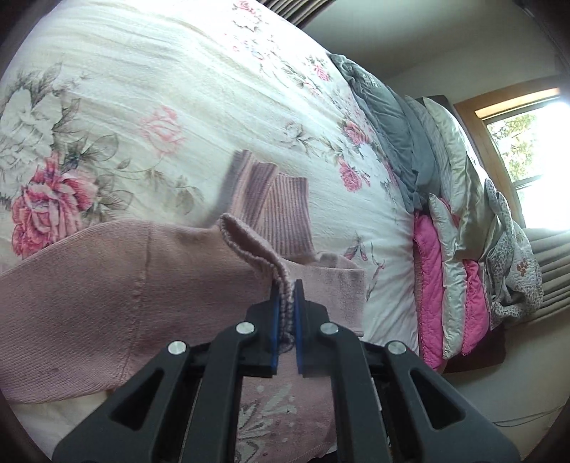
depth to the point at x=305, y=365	7.0 cm
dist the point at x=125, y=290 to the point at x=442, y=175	110.1 cm
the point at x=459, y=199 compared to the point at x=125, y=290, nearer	the point at x=125, y=290
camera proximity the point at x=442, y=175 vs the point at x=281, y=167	the point at x=281, y=167
